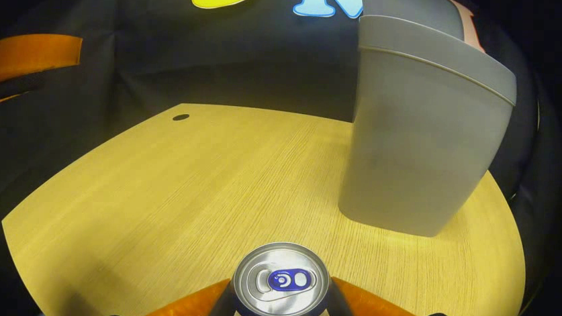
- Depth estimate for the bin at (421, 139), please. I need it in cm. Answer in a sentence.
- The depth is 17.5 centimetres.
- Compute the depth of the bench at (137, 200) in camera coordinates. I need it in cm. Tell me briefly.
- Looks like 29.4 centimetres.
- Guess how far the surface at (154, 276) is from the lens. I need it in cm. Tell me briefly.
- Looks like 18.3 centimetres.
